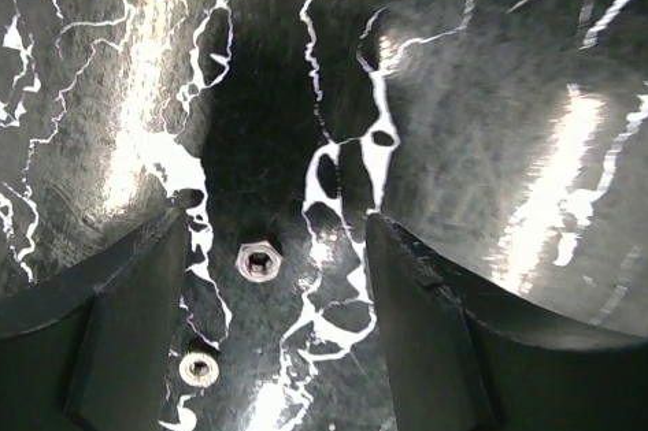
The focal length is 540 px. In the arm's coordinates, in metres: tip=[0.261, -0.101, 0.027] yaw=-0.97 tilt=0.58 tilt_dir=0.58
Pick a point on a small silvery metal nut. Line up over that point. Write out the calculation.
Small silvery metal nut: at (258, 262)
Spot straight below the gripper: (275, 208)
Offset right in the image ≈ -0.004 m
Offset up in the image ≈ -0.019 m
Image right, in the arm's axes = (cos(yaw), sin(yaw)) = (cos(-0.97), sin(-0.97)) = (0.565, -0.825)
Image up, in the arm's axes = (-sin(yaw), cos(yaw)) = (0.825, 0.565)
Move = offset right × image right + offset up × image up = -0.004 × (0.565, -0.825) + (-0.019) × (0.825, 0.565) = (-0.018, -0.007) m
New position = tip + move = (0.261, -0.101) + (-0.018, -0.007) = (0.243, -0.108) m
Length of the move = √((-0.018)² + (-0.007)²) = 0.019 m
Lined up to begin with (within 0.02 m)? 0.019 < 0.02, so yes
